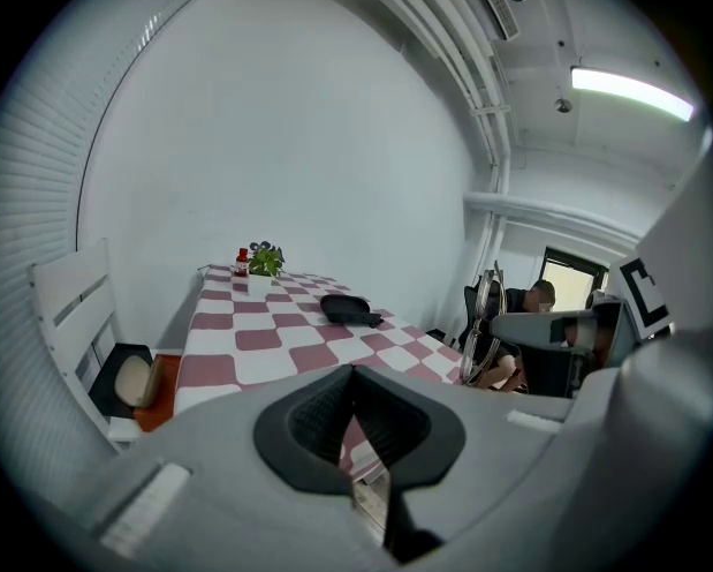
Operator: Need the farther of point (x=509, y=332) and point (x=412, y=145) from the camera.
Robot: Point (x=412, y=145).
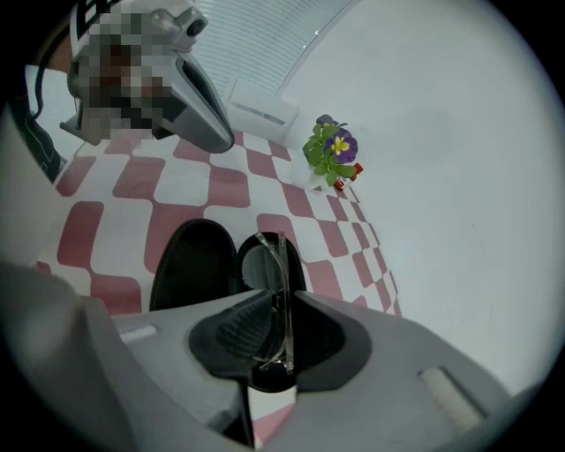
Operator: Need the farther of point (x=200, y=256) and point (x=314, y=270) from the camera.
Robot: Point (x=314, y=270).
